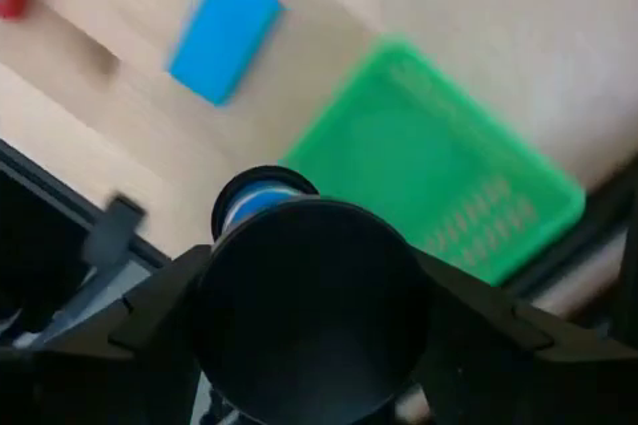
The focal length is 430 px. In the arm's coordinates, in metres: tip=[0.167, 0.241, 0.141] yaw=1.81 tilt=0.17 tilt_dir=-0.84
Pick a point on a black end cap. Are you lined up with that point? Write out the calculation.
Black end cap: at (305, 295)
Where the gripper would land: (299, 260)
Offset right in the picture ≈ 0.002 m
Offset up in the picture ≈ 0.008 m (measured in the arm's xy plane; from this camera angle, the point appears below the landing spot)
Picture right, in the arm's axes = (cos(yaw), sin(yaw)) = (cos(1.81), sin(1.81)) = (-0.237, 0.972)
Picture up, in the arm's axes = (-sin(yaw), cos(yaw)) = (-0.972, -0.237)
Move = offset right * picture right + offset up * picture up = 0.002 * (-0.237, 0.972) + 0.008 * (-0.972, -0.237) = (-0.008, 0.000) m
Target = tip + move = (0.167, 0.241) + (-0.008, 0.000) = (0.159, 0.241) m
Length of the move = sqrt((-0.008)^2 + 0.000^2) = 0.008 m
Lined up (within 0.02 m)? 0.008 < 0.02, so yes
